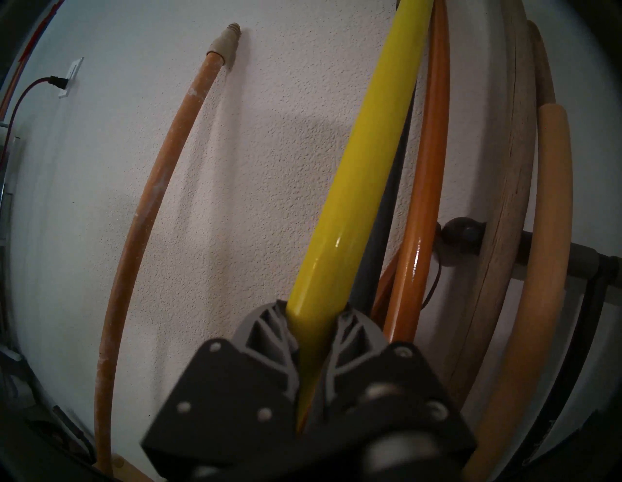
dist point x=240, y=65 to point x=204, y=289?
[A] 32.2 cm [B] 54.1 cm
A

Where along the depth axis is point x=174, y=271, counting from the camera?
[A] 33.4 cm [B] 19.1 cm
A

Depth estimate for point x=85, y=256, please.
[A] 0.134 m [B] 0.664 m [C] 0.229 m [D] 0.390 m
D

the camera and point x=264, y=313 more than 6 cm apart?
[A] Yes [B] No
A

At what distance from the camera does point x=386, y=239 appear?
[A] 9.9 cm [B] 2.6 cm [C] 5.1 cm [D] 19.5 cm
D

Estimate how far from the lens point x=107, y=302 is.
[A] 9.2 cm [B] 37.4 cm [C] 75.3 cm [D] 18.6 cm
B

